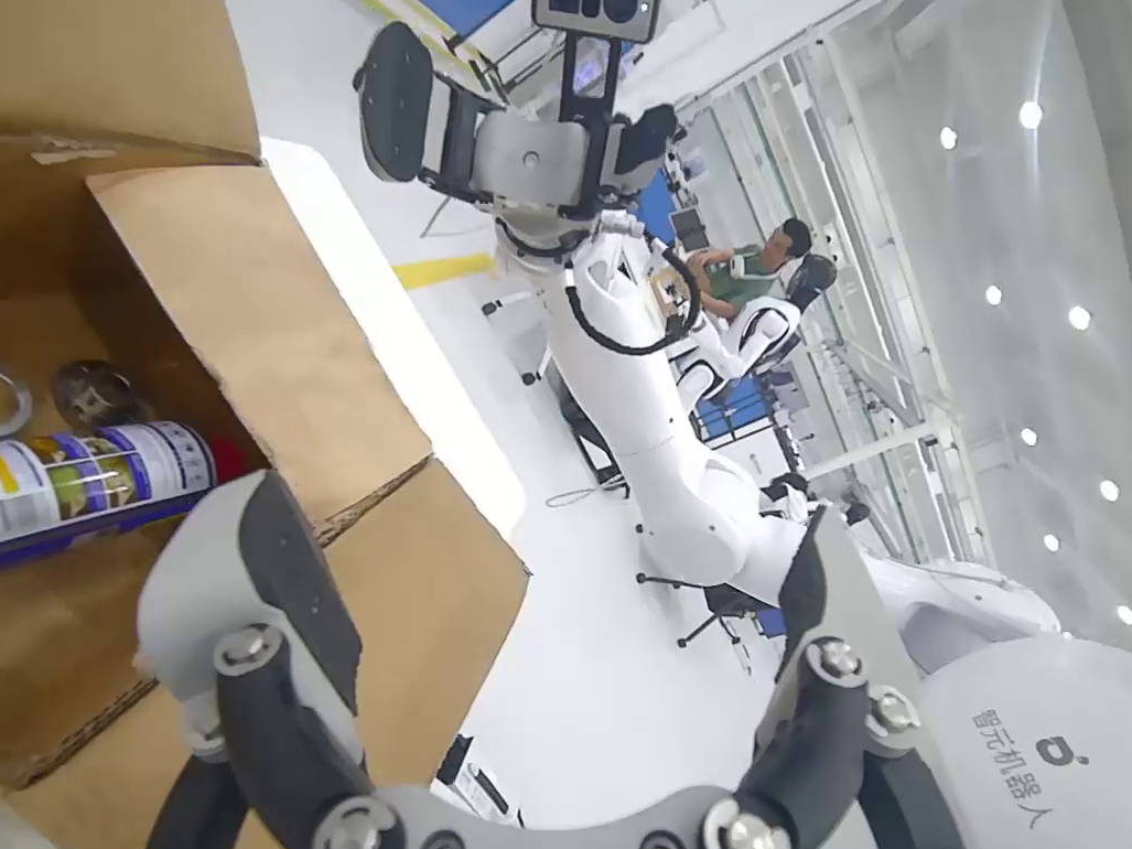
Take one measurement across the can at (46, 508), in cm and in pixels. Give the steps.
True size ≈ 5.8 cm
Opposite edges: (28, 442), (59, 551)
Apparent size = sqrt((59 - 28)^2 + (551 - 442)^2) = 113 px
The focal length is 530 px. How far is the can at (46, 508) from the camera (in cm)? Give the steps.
Depth = focal length * true size / apparent size = 530 * 5.8 / 113 = 27.2 cm
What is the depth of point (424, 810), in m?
0.067
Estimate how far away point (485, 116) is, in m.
0.253
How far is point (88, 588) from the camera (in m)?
0.308
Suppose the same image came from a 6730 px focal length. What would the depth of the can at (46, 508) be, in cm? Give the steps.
Depth = focal length * true size / apparent size = 6730 * 5.8 / 113 = 345.4 cm
